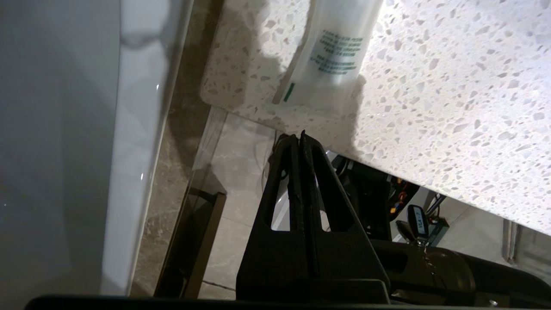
Depth of the surface at 408,106 from the viewer?
[A] 1.48 m
[B] 0.69 m
[C] 0.15 m
[D] 0.32 m
[C] 0.15 m
is the surface at 156,215 behind the surface at 270,94 depth-wise
[A] Yes
[B] No
[A] Yes
In terms of distance to the camera, which is greater: the surface at 494,48 or the surface at 415,232?
[A] the surface at 415,232
[B] the surface at 494,48
[A] the surface at 415,232
Tell me how far into the scene the surface at 358,69 sits, measured from the camera.
[A] 0.14 m
[B] 0.22 m
[A] 0.14 m
Between the surface at 243,50 and the surface at 415,232, how far is it?
[A] 0.37 m
[B] 0.77 m
[A] 0.37 m
Depth of the surface at 243,50 from the viewer?
[A] 0.14 m
[B] 0.07 m
[C] 0.01 m
[D] 0.03 m
[A] 0.14 m
How distant is the surface at 270,94 from the surface at 408,106?
[A] 0.29 m
[B] 0.08 m
[C] 0.04 m
[D] 0.15 m
[B] 0.08 m
